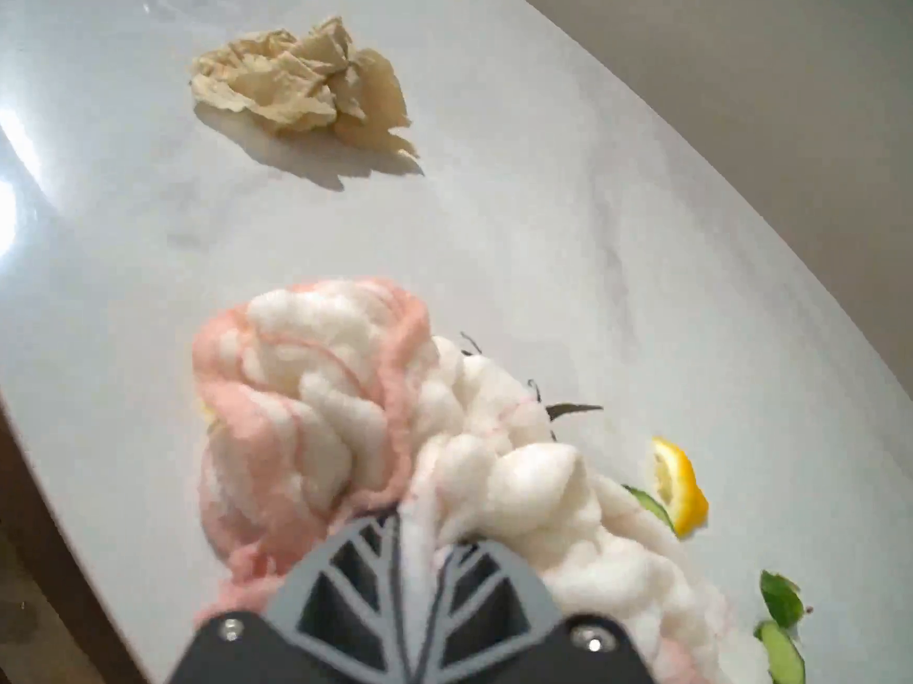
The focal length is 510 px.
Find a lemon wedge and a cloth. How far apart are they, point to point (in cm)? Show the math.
Lemon wedge: at (675, 481), depth ≈ 18.1 cm
Cloth: at (373, 424), depth ≈ 10.0 cm
Difference across the image ≈ 10.7 cm
Depth difference = 18.1 − 10.0 = 8.1 cm
Distance = √(difference across the image² + depth difference²) = √(10.7² + 8.1²) = 13.4 cm
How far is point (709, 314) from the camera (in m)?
0.32
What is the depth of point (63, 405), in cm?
10.0
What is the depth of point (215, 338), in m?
0.10
